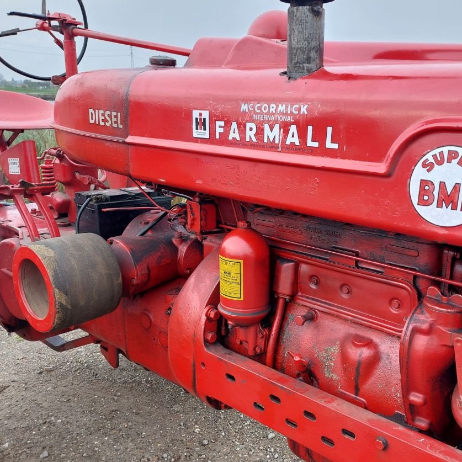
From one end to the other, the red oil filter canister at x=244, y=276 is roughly 0.2 m.
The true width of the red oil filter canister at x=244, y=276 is 0.1 m.
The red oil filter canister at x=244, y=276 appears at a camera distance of 1.6 m.
